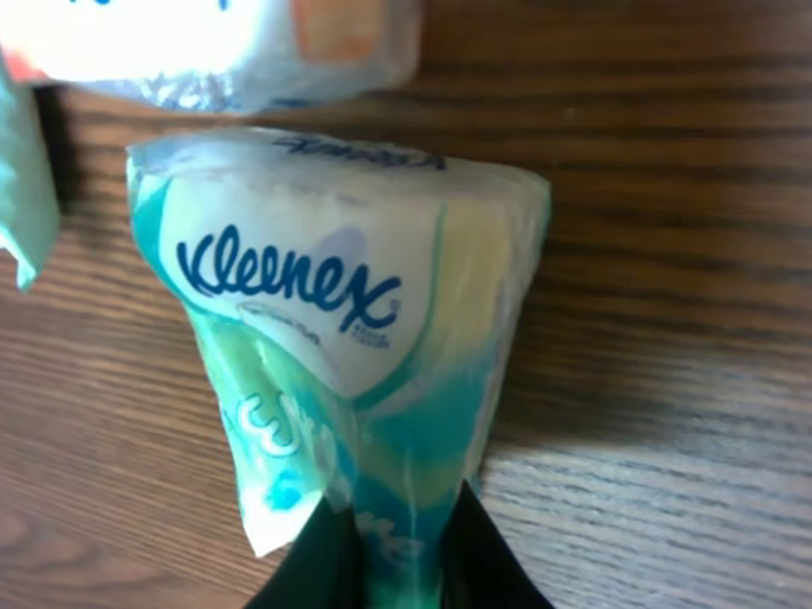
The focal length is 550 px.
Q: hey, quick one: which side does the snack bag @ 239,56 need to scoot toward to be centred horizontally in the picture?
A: Right.
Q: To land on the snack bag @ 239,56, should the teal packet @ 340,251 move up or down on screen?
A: Up.
